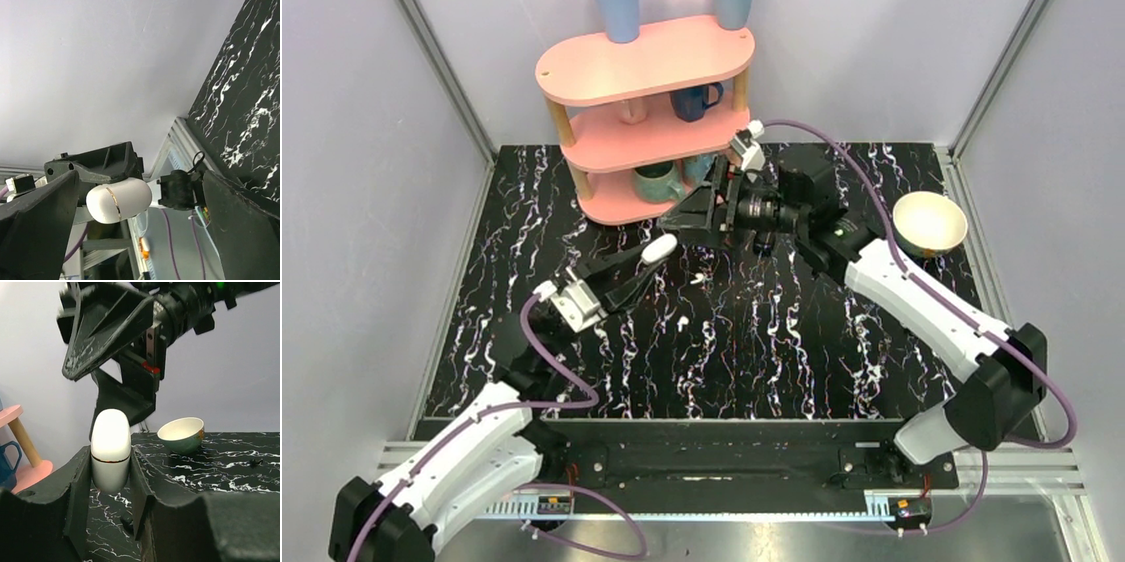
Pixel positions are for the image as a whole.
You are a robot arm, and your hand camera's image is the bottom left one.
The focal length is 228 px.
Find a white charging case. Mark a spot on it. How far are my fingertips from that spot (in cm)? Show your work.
Where the fingertips would meet: at (109, 453), depth ≈ 14.9 cm
White charging case: at (111, 442), depth ≈ 11.9 cm
Forward = object depth - fingertip depth = 11.9 - 14.9 = -3.0 cm
Right of the fingertips ≈ 0.1 cm
Down from the fingertips ≈ -1.0 cm
Total distance = √(forward² + right² + down²) = √((-3.0)² + 0.1² + (-1.0)²) = 3.2 cm
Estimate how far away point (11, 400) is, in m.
0.660
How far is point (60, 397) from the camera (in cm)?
77.9
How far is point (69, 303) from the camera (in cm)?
26.2
